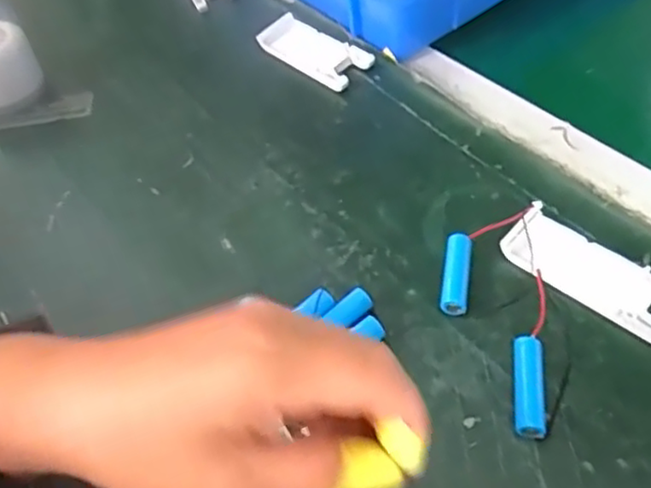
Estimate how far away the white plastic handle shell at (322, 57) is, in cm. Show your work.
Edge pixels: (274, 21), (370, 68)
True size ~ 8.9 cm
Size in the image = sqrt((370 - 274)**2 + (68 - 21)**2) = 107 px
Focal length ~ 660 px
Distance = focal length * true size / size in the image = 660 * 8.9 / 107 = 54.9 cm
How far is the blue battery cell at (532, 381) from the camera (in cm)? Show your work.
Edge pixels: (529, 335), (531, 439)
True size ~ 5.3 cm
Size in the image = sqrt((531 - 529)**2 + (439 - 335)**2) = 104 px
Distance = focal length * true size / size in the image = 660 * 5.3 / 104 = 33.6 cm
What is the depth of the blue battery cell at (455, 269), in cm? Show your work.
Edge pixels: (458, 232), (452, 316)
True size ~ 4.9 cm
Size in the image = sqrt((458 - 452)**2 + (316 - 232)**2) = 84 px
Distance = focal length * true size / size in the image = 660 * 4.9 / 84 = 38.5 cm
